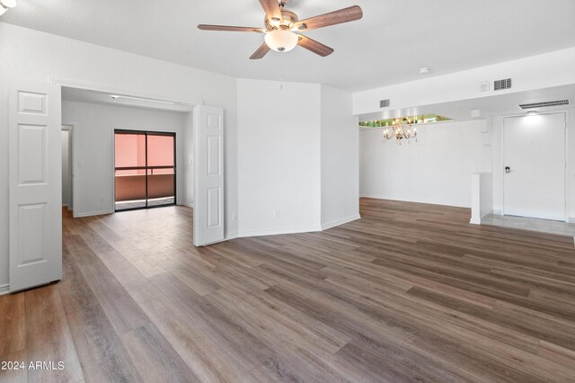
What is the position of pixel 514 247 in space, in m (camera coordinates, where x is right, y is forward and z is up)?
(3.51, 4.35, -0.87)

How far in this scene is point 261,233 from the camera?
513cm

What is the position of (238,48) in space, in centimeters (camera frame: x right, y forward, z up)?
(-63, 362, 185)

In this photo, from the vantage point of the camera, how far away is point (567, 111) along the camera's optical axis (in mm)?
5918

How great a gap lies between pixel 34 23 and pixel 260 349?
3.92 metres

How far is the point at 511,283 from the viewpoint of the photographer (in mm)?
3084

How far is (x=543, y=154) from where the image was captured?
20.6 ft

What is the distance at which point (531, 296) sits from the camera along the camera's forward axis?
279cm

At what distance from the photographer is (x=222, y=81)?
4.72 m

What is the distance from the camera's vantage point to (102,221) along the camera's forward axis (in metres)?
6.33

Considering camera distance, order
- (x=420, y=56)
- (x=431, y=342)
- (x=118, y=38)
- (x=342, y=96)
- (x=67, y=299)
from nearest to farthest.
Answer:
(x=431, y=342), (x=67, y=299), (x=118, y=38), (x=420, y=56), (x=342, y=96)

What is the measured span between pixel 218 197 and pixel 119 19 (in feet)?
8.67

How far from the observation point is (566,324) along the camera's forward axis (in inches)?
90.7

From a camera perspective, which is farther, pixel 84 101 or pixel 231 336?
pixel 84 101

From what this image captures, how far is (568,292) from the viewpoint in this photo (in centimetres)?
286

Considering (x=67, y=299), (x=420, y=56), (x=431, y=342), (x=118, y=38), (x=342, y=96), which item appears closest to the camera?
(x=431, y=342)

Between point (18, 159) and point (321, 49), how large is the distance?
11.0 feet

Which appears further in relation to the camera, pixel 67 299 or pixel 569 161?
pixel 569 161

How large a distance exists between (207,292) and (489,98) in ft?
16.7

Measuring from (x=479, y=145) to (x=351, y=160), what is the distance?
13.8 ft

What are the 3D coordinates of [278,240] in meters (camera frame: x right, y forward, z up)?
(-0.16, 4.79, -0.83)

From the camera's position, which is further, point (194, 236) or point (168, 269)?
point (194, 236)

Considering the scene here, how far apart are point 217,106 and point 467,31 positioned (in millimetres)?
3554
